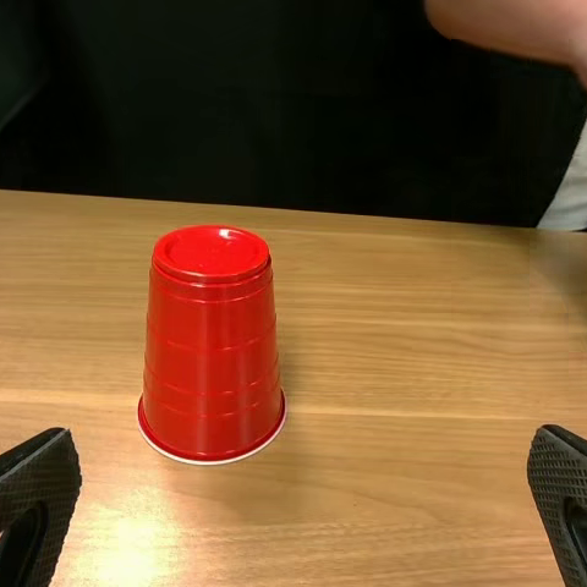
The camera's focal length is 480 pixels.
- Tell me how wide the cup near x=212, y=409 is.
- Roughly 7.1 cm.
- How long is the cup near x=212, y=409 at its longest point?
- I'd put the cup near x=212, y=409 at 13.6 cm.
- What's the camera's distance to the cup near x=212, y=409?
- 26.4 cm from the camera.
